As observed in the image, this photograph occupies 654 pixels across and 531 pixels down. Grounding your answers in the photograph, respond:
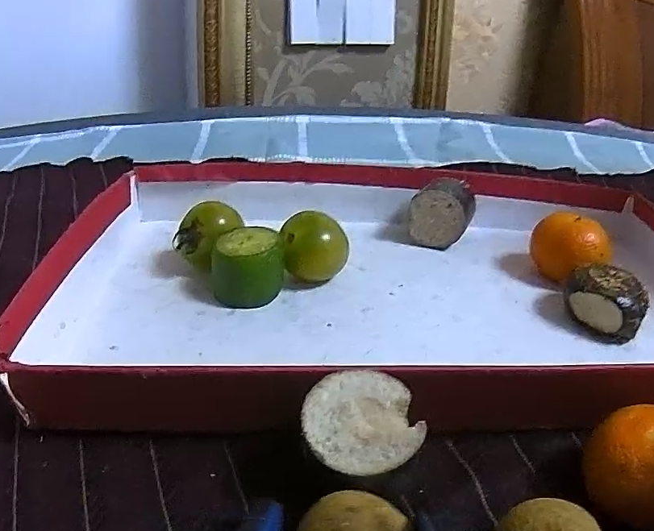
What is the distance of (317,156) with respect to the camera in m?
0.500

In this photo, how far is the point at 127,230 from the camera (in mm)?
326

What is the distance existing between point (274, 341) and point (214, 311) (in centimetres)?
3.6

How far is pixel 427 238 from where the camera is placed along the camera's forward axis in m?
0.326

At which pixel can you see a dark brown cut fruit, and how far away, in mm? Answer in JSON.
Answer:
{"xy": [606, 304], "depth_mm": 246}

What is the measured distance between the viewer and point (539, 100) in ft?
3.629

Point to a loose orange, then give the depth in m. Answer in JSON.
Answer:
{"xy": [648, 465], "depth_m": 0.154}

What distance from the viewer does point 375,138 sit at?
54.2 centimetres

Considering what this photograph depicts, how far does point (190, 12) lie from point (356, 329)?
2.382ft

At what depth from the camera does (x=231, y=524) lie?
0.163 meters

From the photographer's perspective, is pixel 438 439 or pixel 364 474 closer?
pixel 364 474

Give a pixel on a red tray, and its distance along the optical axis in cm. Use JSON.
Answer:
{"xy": [209, 396], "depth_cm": 17.8}

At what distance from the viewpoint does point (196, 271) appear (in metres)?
0.296

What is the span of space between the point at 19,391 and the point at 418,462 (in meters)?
0.133

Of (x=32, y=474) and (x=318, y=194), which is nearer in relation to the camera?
(x=32, y=474)

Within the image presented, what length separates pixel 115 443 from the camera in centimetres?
19.1

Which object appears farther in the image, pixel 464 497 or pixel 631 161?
pixel 631 161

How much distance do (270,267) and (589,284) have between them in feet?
0.468

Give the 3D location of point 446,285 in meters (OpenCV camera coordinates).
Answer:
(0.059, 0.009, 0.294)

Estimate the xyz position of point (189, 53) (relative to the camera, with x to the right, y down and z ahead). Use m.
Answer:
(-0.207, -0.327, 0.864)
